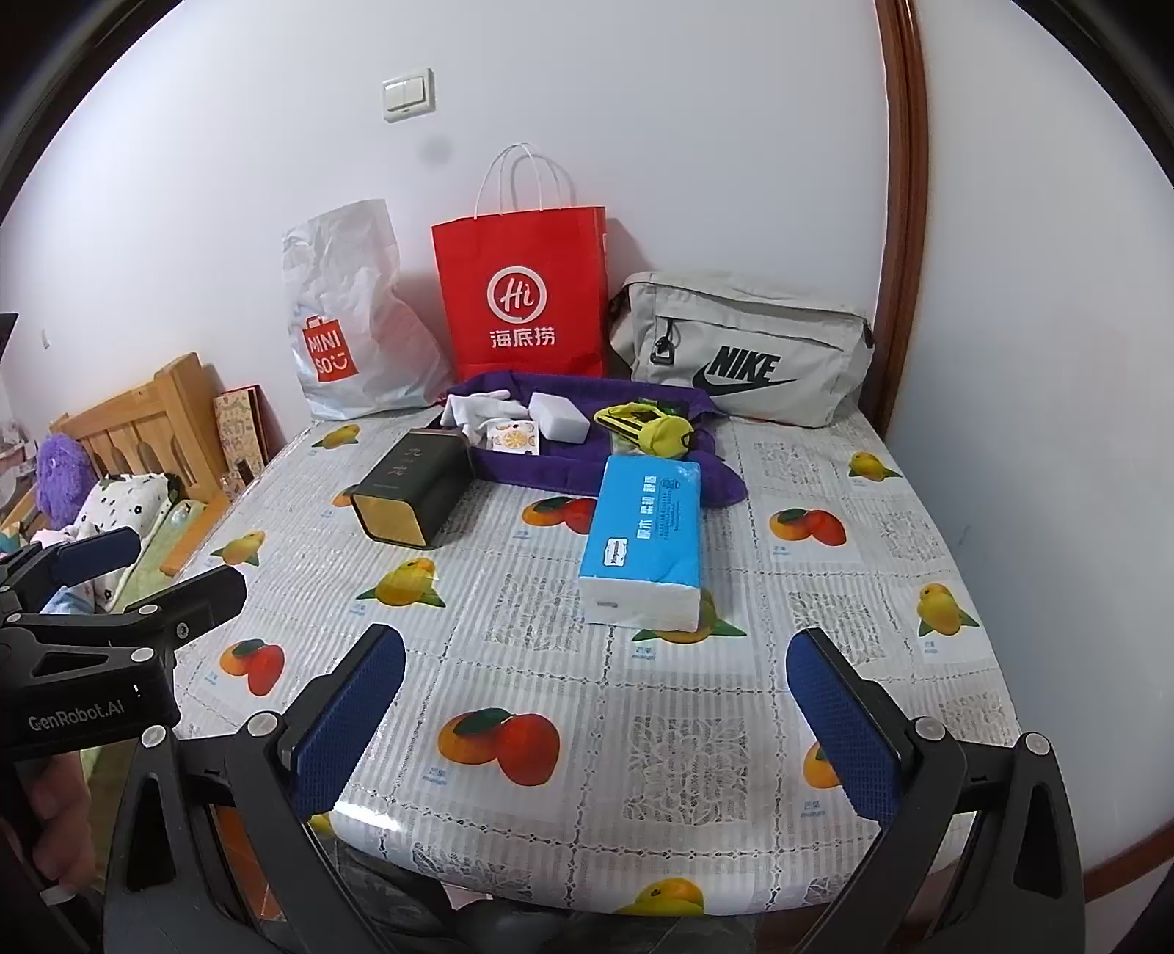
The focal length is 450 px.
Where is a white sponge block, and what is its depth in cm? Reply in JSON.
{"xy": [560, 418], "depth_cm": 51.6}
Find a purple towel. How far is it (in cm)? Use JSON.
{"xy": [528, 471], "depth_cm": 47.5}
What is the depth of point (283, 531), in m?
0.44
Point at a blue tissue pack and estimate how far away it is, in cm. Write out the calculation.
Position in the image: (645, 544)
Endpoints: (586, 538), (702, 541)
Span in the image = √((702 - 586)² + (541 - 538)²) = 116 px
True span ≈ 8.7 cm
Distance = focal length × true span / span in the image = 450 × 8.7 / 116 = 33.7 cm
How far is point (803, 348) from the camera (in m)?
0.53
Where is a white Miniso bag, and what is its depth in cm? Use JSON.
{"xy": [345, 316], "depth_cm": 50.9}
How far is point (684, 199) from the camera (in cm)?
57.5
